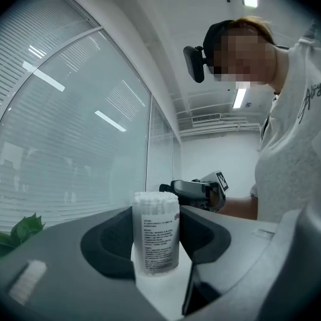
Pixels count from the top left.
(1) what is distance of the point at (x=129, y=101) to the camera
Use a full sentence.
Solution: The distance from the camera to the point at (x=129, y=101) comes out to 0.749 meters.
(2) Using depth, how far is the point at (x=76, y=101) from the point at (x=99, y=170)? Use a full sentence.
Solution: From the point at (x=76, y=101) to the point at (x=99, y=170) it is 0.395 meters.
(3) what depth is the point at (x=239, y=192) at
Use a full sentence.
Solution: The point at (x=239, y=192) has a depth from the camera of 2.211 meters.
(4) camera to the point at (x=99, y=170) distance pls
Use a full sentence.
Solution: Seen from the camera, the point at (x=99, y=170) lies at a depth of 0.479 meters.
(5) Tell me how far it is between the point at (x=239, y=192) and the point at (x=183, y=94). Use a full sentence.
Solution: The point at (x=183, y=94) lies at a distance from the point at (x=239, y=192) of about 3.082 meters.
